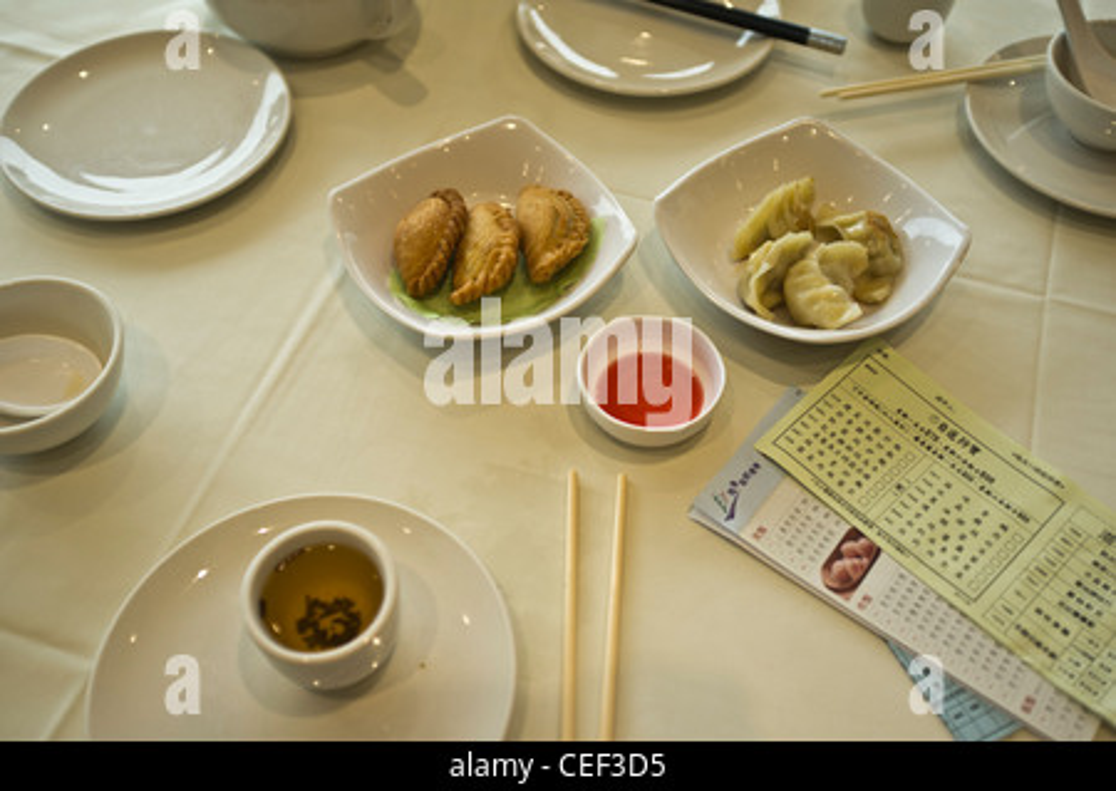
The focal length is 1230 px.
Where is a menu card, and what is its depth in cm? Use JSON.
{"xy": [874, 583], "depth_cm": 57.2}
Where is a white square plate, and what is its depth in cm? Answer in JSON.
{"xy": [839, 184], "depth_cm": 71.2}
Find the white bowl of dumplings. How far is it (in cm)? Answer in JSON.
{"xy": [809, 236], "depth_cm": 65.3}
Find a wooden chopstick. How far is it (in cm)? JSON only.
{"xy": [613, 613], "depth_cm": 55.7}
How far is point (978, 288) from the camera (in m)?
0.690
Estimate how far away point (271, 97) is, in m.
0.745
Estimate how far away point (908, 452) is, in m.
0.614
